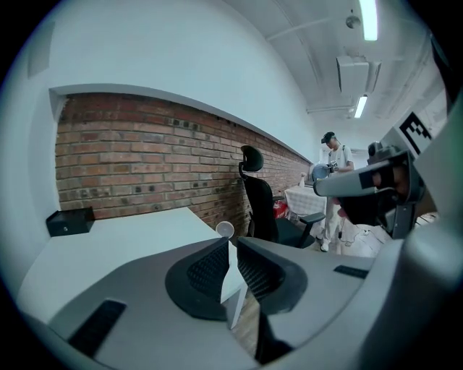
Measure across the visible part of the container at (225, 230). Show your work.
Actual size ≈ 6.0 cm
Edge pixels: (217, 224), (233, 234)
Size in the image = √((233 - 217)² + (234 - 224)²) = 19 px
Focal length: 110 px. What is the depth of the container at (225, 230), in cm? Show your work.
Distance = focal length × actual size / size in the image = 110 × 6.0 / 19 = 34.7 cm
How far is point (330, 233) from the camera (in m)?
1.151
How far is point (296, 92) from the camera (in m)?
1.728
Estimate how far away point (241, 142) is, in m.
1.015
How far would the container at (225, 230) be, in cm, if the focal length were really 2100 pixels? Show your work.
Distance = focal length × actual size / size in the image = 2100 × 6.0 / 19 = 663.2 cm
